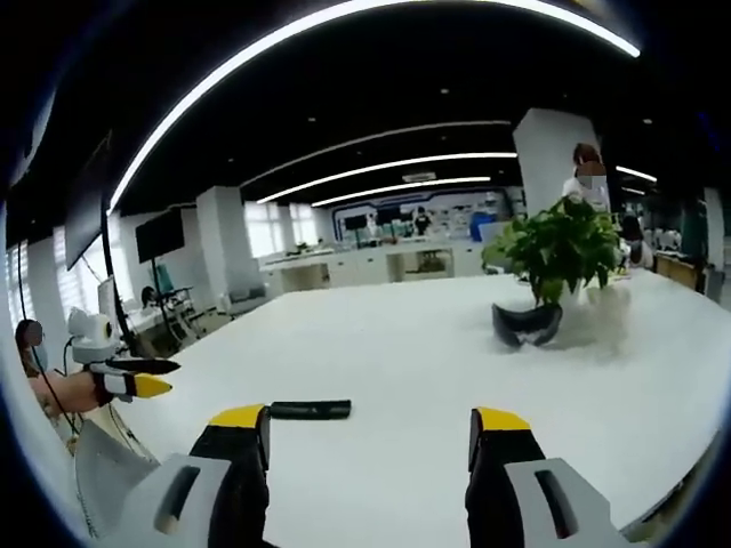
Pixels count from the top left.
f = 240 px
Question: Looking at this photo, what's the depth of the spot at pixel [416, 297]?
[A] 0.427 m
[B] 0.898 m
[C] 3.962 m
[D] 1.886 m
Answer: [B] 0.898 m

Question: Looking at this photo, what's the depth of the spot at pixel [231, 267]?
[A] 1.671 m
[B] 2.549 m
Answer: [B] 2.549 m

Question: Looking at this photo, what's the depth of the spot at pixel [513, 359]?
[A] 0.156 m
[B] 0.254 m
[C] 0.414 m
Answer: [C] 0.414 m

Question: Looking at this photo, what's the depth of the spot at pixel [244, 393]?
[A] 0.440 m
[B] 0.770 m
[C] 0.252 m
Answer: [A] 0.440 m

